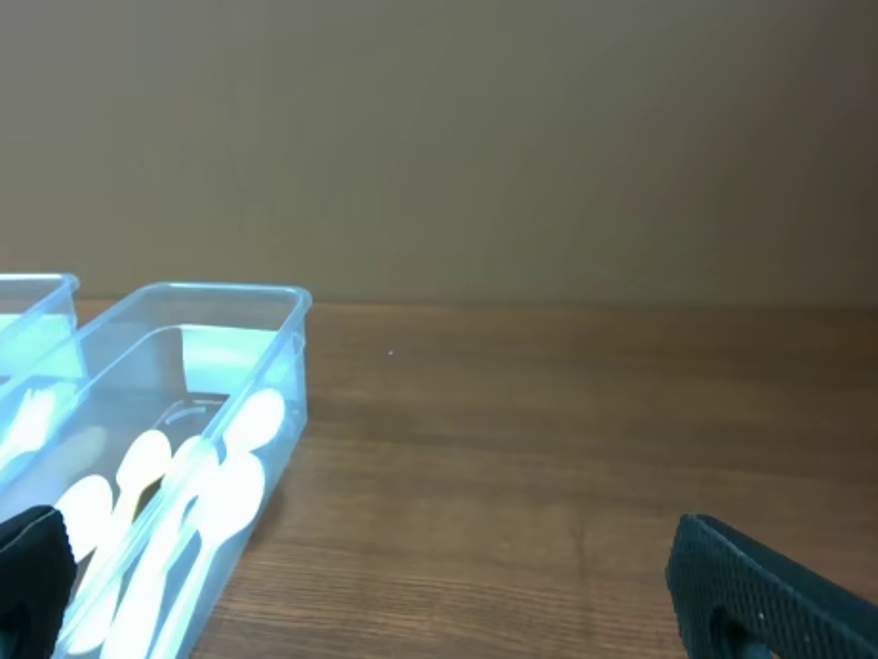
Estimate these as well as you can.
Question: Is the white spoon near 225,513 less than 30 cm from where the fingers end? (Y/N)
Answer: Y

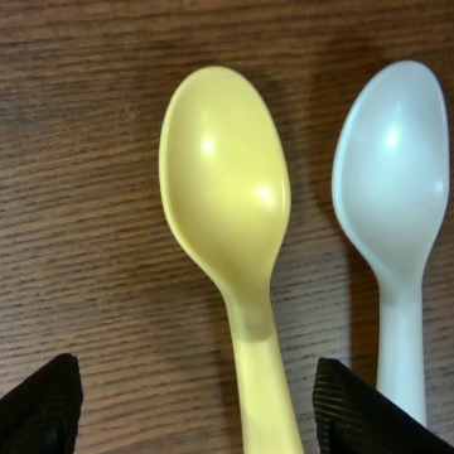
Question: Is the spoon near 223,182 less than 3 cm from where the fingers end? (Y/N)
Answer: N

